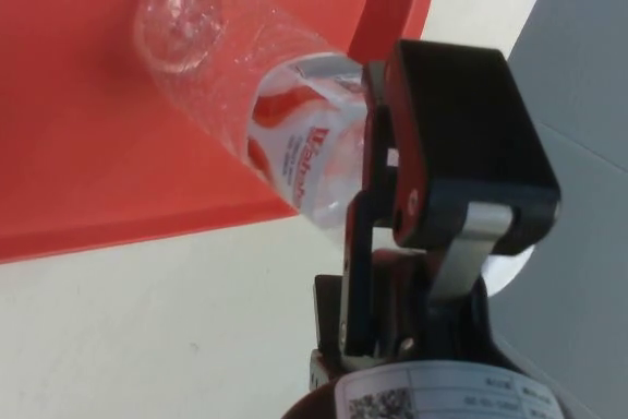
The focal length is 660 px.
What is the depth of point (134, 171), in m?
0.40
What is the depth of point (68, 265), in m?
0.42
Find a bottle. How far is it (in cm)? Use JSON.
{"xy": [258, 81], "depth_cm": 28.3}
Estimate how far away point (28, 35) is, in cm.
31.3
